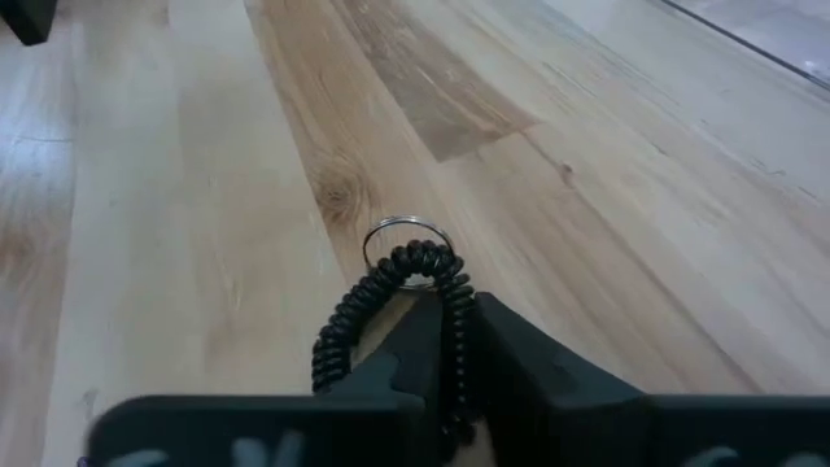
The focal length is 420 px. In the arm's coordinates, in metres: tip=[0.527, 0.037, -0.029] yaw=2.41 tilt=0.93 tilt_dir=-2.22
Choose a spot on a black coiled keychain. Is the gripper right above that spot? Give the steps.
Black coiled keychain: at (424, 258)
Spot straight below the gripper: (458, 307)
Gap right in the image ≈ -0.006 m
Gap up in the image ≈ -0.001 m
Image right, in the arm's axes = (cos(yaw), sin(yaw)) = (cos(2.41), sin(2.41)) = (-0.744, 0.668)
Image up, in the arm's axes = (-sin(yaw), cos(yaw)) = (-0.668, -0.744)
Move = gap right × image right + gap up × image up = -0.006 × (-0.744, 0.668) + (-0.001) × (-0.668, -0.744) = (0.005, -0.003) m
Target = tip + move = (0.527, 0.037) + (0.005, -0.003) = (0.532, 0.034) m
Distance to move = √(0.005² + (-0.003)²) = 0.006 m
Lined up (within 0.02 m)? 0.006 < 0.02, so yes
